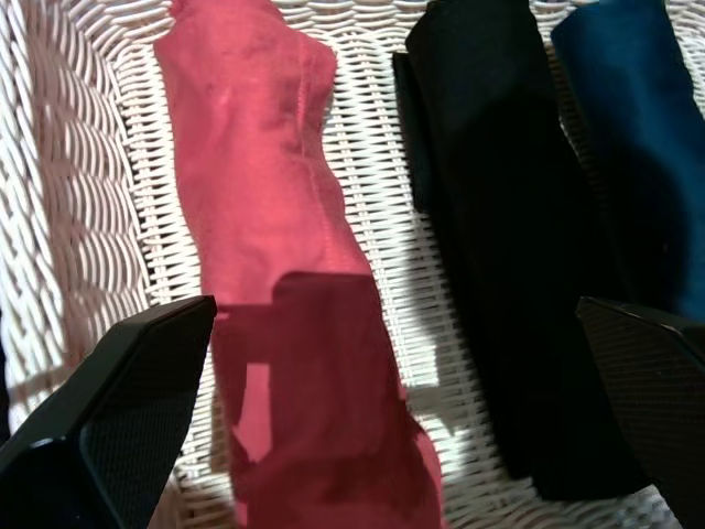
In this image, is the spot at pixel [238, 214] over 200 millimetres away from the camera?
no
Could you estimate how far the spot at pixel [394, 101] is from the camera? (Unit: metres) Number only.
0.233
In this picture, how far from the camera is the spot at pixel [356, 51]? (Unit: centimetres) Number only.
23.8
